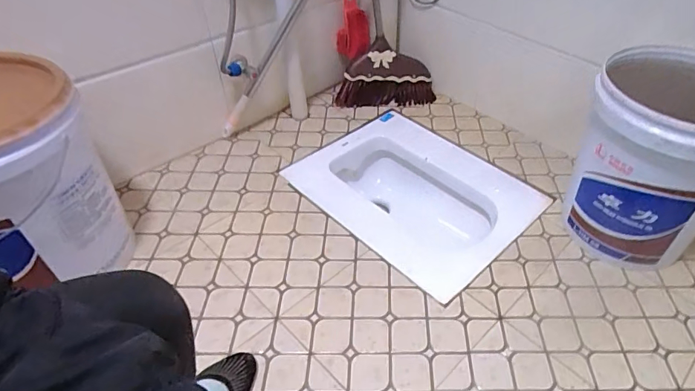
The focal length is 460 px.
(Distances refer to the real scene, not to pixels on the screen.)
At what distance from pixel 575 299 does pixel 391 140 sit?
2.264 feet

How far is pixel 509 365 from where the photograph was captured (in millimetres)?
792

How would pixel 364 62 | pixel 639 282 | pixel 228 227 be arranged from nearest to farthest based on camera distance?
pixel 639 282
pixel 228 227
pixel 364 62

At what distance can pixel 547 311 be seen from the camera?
87.6 centimetres

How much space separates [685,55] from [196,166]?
45.90 inches

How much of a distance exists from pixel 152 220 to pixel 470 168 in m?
0.82

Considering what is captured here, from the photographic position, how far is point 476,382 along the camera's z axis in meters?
0.78

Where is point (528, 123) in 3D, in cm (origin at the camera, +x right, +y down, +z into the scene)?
(71.3, -28.5, 172.1)

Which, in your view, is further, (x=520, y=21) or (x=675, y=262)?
(x=520, y=21)

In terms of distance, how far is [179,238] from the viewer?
42.49 inches

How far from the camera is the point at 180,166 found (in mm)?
1279

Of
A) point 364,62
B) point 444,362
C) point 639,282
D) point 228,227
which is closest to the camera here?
point 444,362

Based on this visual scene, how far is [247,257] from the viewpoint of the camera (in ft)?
3.37

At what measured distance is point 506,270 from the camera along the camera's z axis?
0.95m

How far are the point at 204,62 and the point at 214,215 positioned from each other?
0.47 metres

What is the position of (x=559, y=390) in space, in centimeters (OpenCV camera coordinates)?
(36.5, 33.6, 74.8)

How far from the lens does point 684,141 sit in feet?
2.24

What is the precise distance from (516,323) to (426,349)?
0.616 feet

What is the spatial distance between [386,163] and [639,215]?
0.74 metres

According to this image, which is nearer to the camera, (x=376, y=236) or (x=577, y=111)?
(x=376, y=236)

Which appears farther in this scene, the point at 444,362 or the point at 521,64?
the point at 521,64

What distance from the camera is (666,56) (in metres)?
0.82

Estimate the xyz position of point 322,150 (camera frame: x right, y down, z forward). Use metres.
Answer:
(-0.068, -0.133, 1.358)
